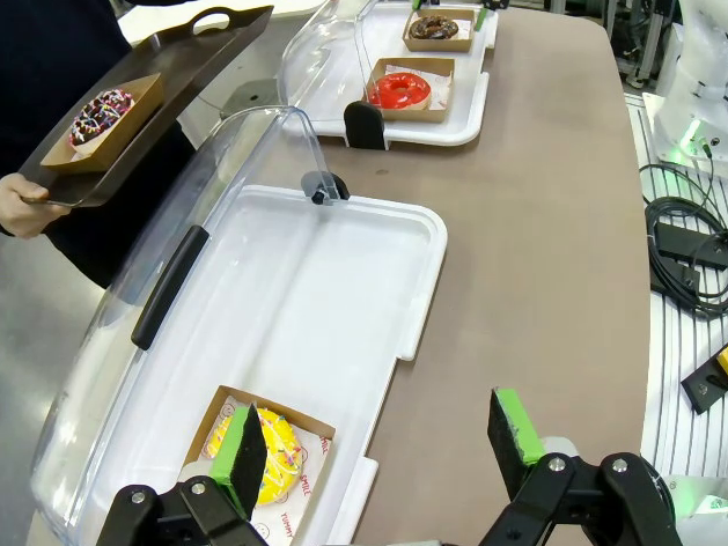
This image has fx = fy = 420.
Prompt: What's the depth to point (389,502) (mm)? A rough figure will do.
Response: Roughly 341 millimetres

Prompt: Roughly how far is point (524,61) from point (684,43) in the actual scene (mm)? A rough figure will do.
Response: Roughly 346 millimetres

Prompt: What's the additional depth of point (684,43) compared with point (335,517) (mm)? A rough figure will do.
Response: Roughly 210 millimetres

